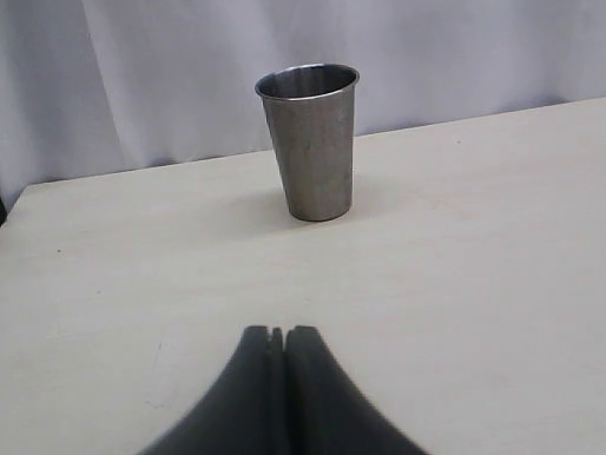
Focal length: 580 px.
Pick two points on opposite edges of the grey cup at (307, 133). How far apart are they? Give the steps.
Actual size ≈ 14.0 cm
Edge pixels: (307, 65), (307, 219)
Size in pixels = 219 − 65 = 154 px
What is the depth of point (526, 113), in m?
0.67
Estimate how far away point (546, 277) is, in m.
0.42
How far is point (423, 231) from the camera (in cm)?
49.5
